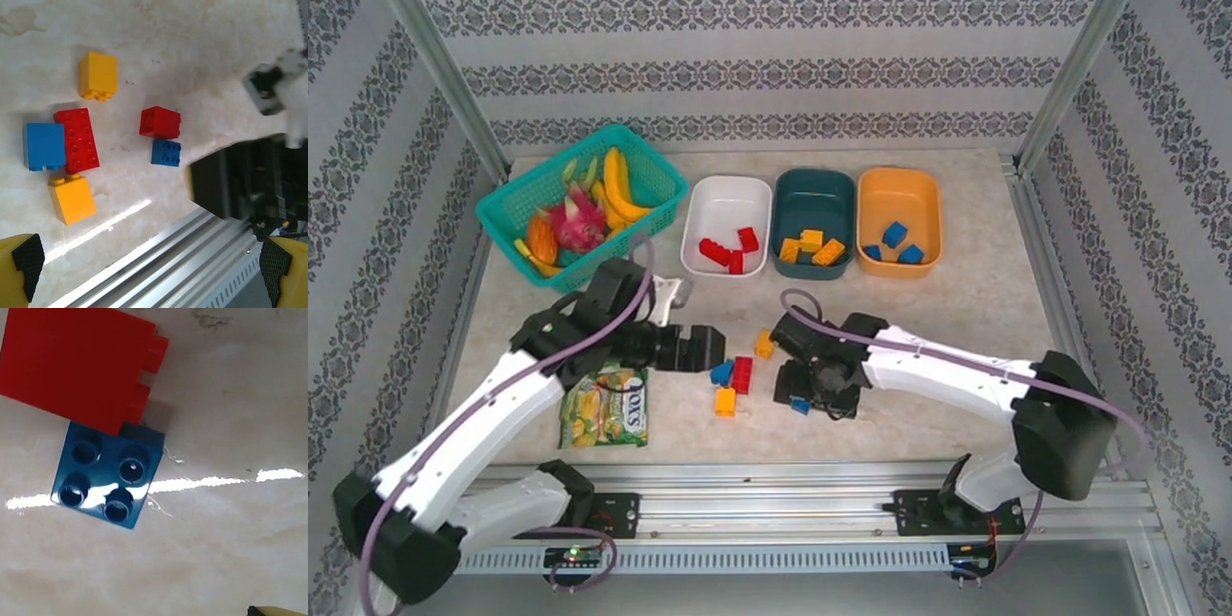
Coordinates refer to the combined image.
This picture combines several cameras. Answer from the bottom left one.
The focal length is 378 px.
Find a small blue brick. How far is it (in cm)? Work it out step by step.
Position in the image: (110, 474)
Opposite edges: (61, 452), (151, 482)
Size in pixels = √((151 − 61)² + (482 − 452)²) = 95 px
Physical size ≈ 3.1 cm
Depth = focal length × physical size / size in pixels = 378 × 3.1 / 95 = 12.3 cm
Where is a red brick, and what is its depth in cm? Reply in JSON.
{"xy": [76, 355], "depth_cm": 10.0}
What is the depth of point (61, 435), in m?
0.144
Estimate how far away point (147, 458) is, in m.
0.119
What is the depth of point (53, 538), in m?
0.162
